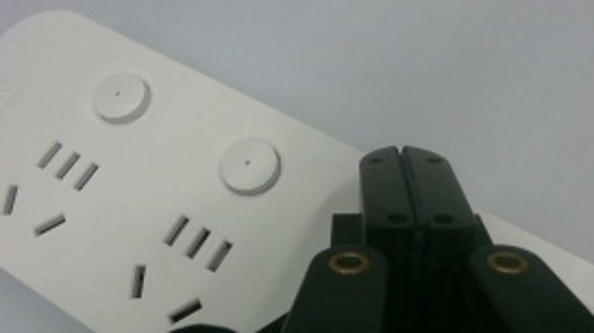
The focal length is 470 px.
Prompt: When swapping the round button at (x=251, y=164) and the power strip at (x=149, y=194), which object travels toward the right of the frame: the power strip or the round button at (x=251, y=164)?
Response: The power strip.

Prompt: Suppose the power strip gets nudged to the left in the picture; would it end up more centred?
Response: No.

